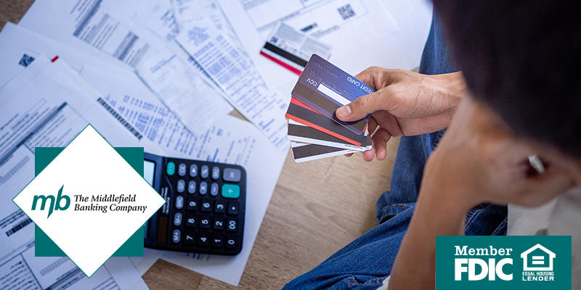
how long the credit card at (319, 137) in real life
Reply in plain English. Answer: Measured end to end, the credit card at (319, 137) is approximately 93mm.
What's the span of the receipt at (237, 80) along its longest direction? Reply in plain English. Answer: The longest visible dimension of the receipt at (237, 80) is 206mm.
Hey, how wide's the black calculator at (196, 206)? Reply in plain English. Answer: The real width of the black calculator at (196, 206) is roughly 126mm.
